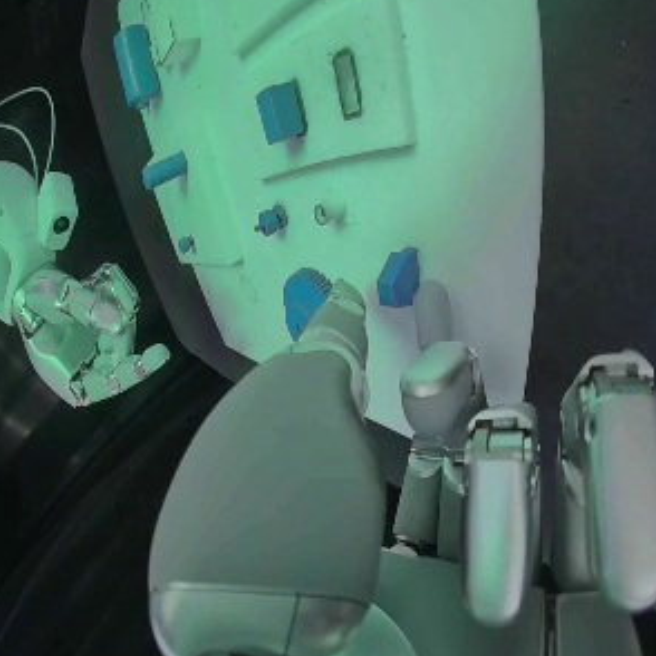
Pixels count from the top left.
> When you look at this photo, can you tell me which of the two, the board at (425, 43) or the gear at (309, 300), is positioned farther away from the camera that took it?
the gear
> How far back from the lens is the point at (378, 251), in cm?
~16.7 centimeters
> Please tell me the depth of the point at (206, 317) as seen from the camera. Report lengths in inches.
~17.3 inches
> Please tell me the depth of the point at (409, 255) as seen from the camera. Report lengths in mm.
~146 millimeters
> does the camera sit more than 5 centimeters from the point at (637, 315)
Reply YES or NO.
YES
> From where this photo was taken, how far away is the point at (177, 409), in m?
~1.073 meters
